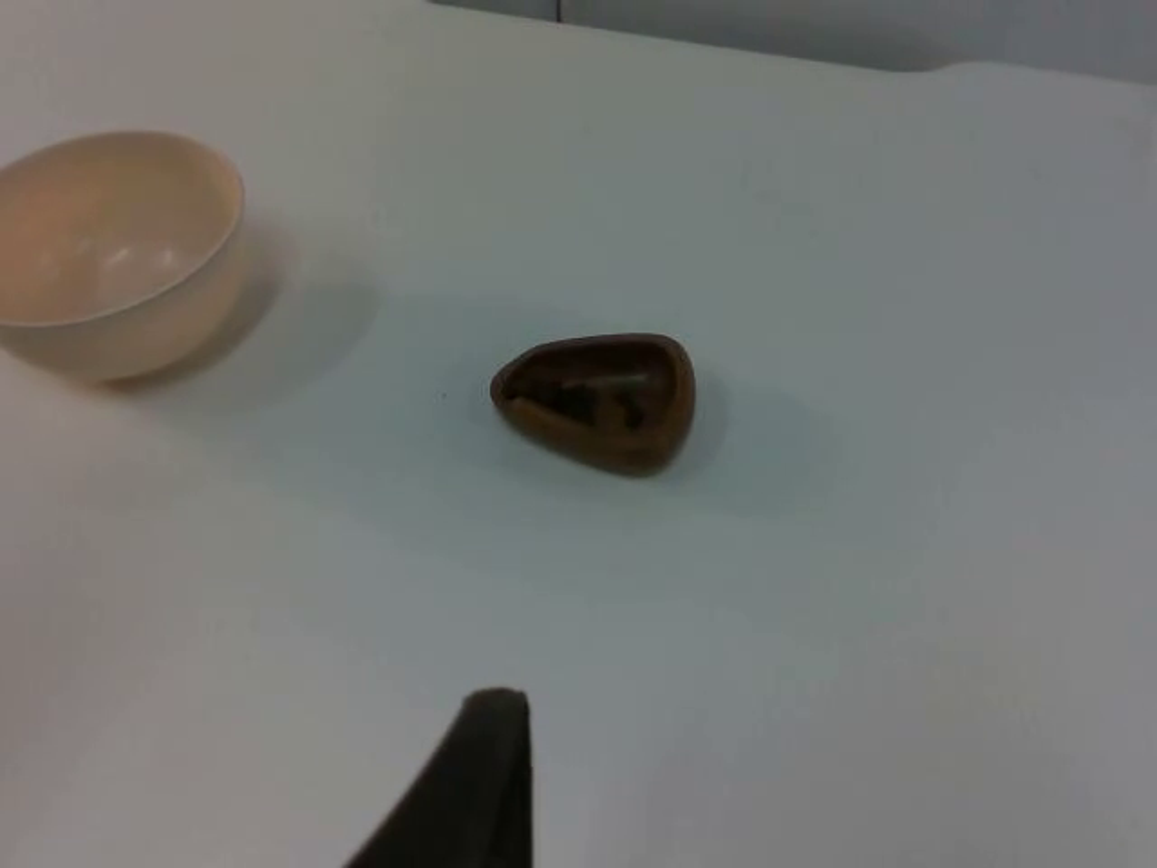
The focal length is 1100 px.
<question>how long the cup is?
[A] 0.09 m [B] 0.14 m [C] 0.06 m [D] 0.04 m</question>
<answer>[A]</answer>
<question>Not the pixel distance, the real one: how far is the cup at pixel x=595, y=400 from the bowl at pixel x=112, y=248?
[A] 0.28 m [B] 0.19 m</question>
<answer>[A]</answer>
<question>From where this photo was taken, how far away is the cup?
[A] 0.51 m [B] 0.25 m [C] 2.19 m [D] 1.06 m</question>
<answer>[A]</answer>
